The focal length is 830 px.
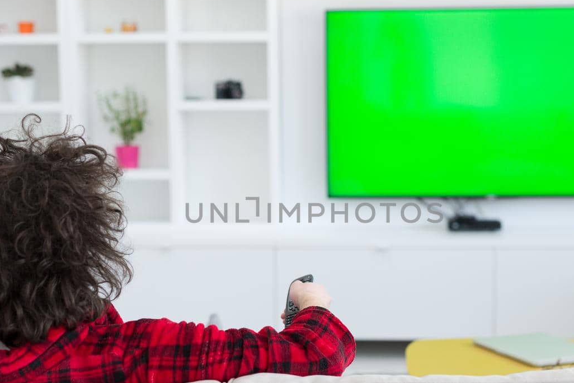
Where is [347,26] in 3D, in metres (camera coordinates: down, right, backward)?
(-0.77, 0.28, -3.89)

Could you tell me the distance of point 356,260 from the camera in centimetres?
370

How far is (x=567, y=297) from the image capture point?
11.9ft

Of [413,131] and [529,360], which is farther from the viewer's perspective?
[413,131]

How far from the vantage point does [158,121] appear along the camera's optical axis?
420cm

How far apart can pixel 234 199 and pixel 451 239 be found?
1116mm

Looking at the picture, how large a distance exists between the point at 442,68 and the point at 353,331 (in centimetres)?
128

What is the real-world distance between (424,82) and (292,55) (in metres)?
0.66

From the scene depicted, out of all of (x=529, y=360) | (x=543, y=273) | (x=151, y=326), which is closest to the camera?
(x=151, y=326)

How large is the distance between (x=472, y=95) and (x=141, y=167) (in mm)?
1668

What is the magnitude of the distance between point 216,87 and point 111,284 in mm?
2870

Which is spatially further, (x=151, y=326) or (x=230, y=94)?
(x=230, y=94)

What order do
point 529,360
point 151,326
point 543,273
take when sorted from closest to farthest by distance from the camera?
1. point 151,326
2. point 529,360
3. point 543,273

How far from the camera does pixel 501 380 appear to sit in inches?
40.3

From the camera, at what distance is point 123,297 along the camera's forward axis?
386 centimetres

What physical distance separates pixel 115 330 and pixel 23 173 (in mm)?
255

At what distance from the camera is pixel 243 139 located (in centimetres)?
414

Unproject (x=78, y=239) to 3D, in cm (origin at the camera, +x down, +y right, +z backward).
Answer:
(6, -27, -110)

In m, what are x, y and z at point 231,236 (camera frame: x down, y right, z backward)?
(0.21, -0.25, -3.82)

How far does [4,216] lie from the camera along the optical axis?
3.52 feet

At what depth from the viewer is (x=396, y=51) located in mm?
3885

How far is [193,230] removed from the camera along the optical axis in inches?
156

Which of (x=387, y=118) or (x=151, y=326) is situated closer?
(x=151, y=326)
